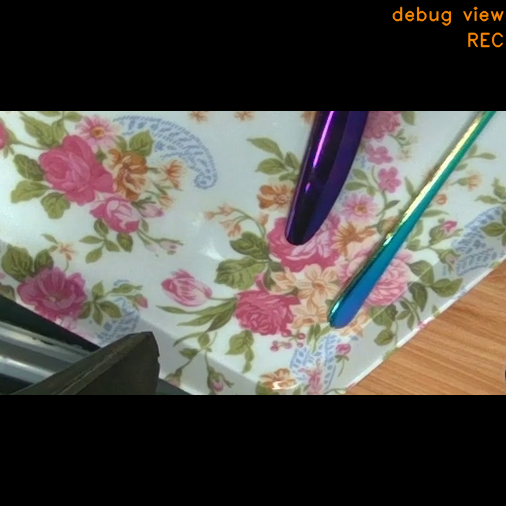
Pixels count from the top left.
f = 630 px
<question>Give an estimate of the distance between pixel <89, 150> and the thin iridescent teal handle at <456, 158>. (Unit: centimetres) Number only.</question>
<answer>13.0</answer>
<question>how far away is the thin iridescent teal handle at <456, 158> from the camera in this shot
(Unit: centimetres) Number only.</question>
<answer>21.9</answer>
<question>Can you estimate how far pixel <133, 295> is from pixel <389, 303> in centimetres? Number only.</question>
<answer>10.6</answer>
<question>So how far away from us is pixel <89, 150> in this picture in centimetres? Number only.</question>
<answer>23.0</answer>
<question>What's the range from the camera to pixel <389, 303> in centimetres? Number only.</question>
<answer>26.1</answer>
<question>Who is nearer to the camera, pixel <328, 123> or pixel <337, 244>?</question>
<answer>pixel <328, 123></answer>
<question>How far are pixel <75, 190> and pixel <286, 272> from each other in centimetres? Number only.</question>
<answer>8.5</answer>
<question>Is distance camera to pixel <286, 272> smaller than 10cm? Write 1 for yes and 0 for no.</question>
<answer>0</answer>
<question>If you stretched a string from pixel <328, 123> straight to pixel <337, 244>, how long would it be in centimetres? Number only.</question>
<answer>5.3</answer>
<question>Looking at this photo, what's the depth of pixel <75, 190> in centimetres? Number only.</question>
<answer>23.9</answer>
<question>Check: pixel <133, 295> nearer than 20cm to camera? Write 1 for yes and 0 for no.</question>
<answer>0</answer>
